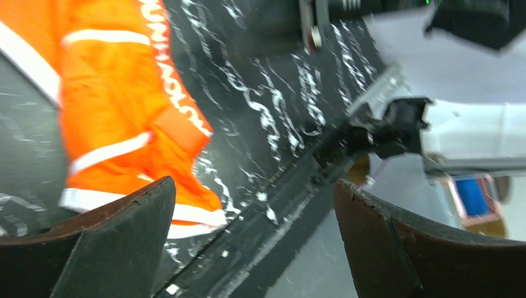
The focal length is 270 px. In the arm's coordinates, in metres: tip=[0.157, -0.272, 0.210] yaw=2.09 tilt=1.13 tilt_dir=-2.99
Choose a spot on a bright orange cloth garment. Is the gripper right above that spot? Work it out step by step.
Bright orange cloth garment: at (86, 46)
Where the gripper would land: (151, 183)
Error right in the image ≈ -0.075 m
Error up in the image ≈ 0.129 m
Image right, in the arm's axes = (cos(yaw), sin(yaw)) = (cos(2.09), sin(2.09)) = (-0.496, 0.868)
Image up, in the arm's axes = (-sin(yaw), cos(yaw)) = (-0.868, -0.496)
Move = error right · image right + error up · image up = -0.075 · (-0.496, 0.868) + 0.129 · (-0.868, -0.496) = (-0.075, -0.129) m
Goal = tip + move = (0.157, -0.272) + (-0.075, -0.129) = (0.082, -0.401) m
Length of the move = √((-0.075)² + (-0.129)²) = 0.149 m
Lined up (within 0.02 m)? 0.149 ≥ 0.02, so no
